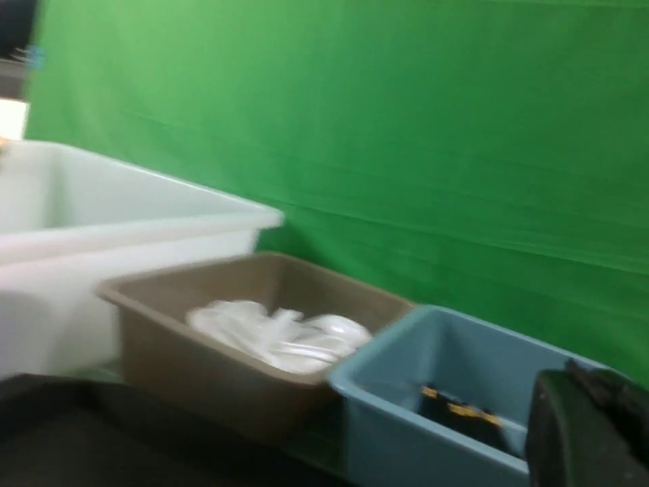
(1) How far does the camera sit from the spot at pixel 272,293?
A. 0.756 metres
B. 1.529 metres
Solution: A. 0.756 metres
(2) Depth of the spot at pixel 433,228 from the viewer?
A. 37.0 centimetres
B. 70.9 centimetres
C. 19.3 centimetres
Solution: B. 70.9 centimetres
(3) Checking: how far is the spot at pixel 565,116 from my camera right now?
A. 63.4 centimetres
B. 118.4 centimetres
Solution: A. 63.4 centimetres
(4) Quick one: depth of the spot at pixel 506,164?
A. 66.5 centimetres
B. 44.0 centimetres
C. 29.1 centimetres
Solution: A. 66.5 centimetres
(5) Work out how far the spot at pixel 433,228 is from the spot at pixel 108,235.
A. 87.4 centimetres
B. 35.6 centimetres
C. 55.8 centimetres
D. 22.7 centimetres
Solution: B. 35.6 centimetres
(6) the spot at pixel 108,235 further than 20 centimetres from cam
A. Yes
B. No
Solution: A. Yes
